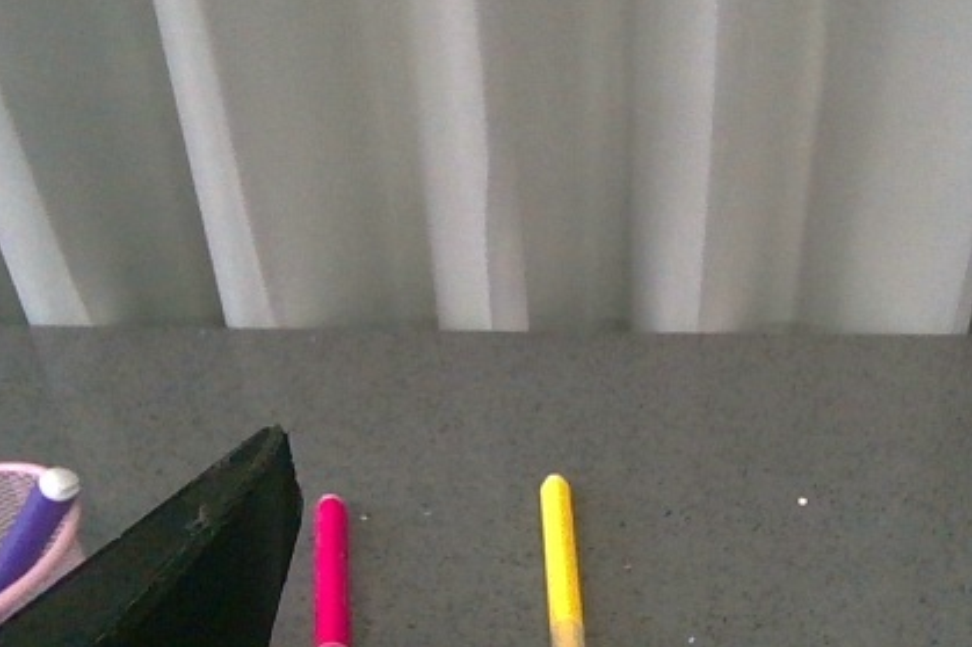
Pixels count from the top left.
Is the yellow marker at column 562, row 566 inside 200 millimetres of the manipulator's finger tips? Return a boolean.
false
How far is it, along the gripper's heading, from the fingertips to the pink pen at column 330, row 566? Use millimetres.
Roughly 240 millimetres ahead of the tips.
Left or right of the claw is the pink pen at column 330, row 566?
Easy: left.
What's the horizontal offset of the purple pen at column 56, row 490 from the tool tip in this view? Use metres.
About 0.22 metres to the left, I think.
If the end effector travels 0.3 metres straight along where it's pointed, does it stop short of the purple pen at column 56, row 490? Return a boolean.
false
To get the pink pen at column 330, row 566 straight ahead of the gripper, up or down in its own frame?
You'd move down.
